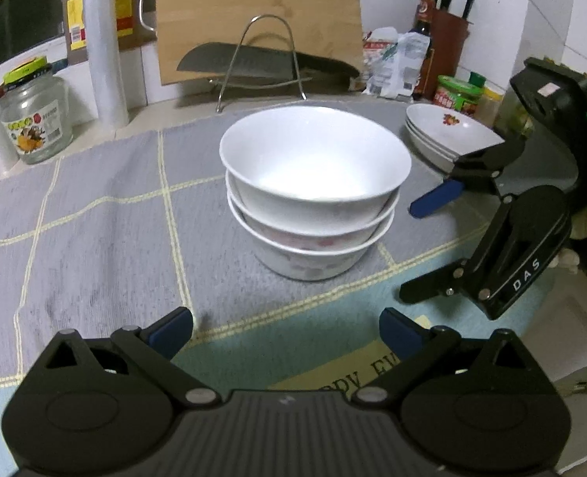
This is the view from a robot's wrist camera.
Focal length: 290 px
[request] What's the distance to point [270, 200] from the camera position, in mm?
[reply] ~130 mm
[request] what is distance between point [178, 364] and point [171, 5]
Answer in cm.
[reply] ~43.1 cm
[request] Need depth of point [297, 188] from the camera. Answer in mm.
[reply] ~215 mm
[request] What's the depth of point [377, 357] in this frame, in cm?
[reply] ~16.4 cm
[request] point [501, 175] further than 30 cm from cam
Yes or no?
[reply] No
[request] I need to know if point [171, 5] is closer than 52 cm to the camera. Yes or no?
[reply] Yes
